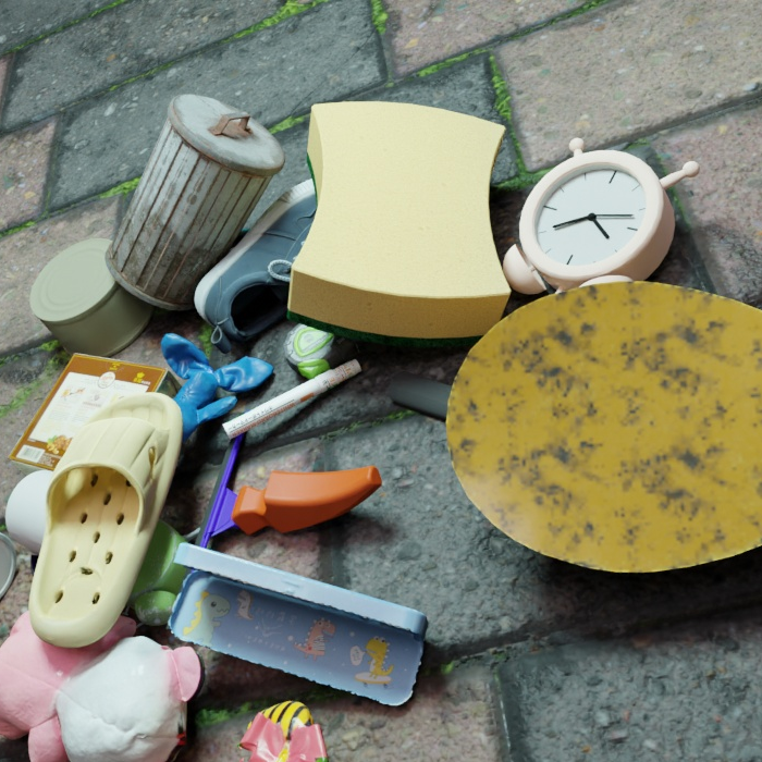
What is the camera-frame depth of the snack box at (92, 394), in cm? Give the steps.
Edge pixels: (12, 461), (144, 364)
Physical size across the line of sight: about 17.4 cm
Size in the image = sqrt((144 - 12)^2 + (461 - 364)^2) = 164 px
Focal length: about 1000 px
Distance from the camera = focal length * physical size / size in the image = 1000 * 17.4 / 164 = 106.1 cm
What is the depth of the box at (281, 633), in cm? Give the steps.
Edge pixels: (178, 592), (420, 664)
Physical size across the line of sight: about 20.0 cm
Size in the image = sqrt((420 - 178)^2 + (664 - 592)^2) = 252 px
Distance from the camera = focal length * physical size / size in the image = 1000 * 20.0 / 252 = 79.4 cm
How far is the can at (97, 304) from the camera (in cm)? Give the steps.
Edge pixels: (60, 252), (122, 350)
Physical size across the line of sight: about 13.5 cm
Size in the image = sqrt((122 - 60)^2 + (350 - 252)^2) = 116 px
Distance from the camera = focal length * physical size / size in the image = 1000 * 13.5 / 116 = 116.4 cm
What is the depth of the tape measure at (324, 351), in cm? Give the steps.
Edge pixels: (284, 350), (356, 350)
Physical size across the line of sight: about 7.2 cm
Size in the image = 356 - 284 = 72 px
Distance from the camera = focal length * physical size / size in the image = 1000 * 7.2 / 72 = 100.0 cm
